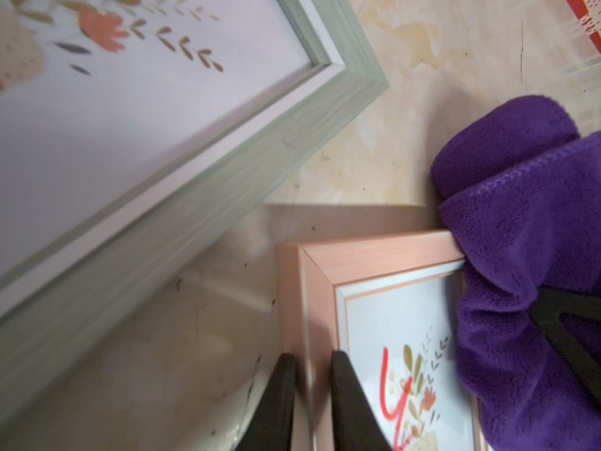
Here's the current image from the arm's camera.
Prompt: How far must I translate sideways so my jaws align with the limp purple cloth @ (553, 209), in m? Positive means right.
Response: 0.120

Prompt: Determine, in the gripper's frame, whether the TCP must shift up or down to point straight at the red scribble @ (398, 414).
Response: down

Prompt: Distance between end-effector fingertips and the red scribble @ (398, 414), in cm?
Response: 6.2

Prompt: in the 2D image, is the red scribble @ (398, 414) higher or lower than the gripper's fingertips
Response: Lower

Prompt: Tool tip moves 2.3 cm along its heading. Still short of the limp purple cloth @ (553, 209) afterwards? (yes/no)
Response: Yes

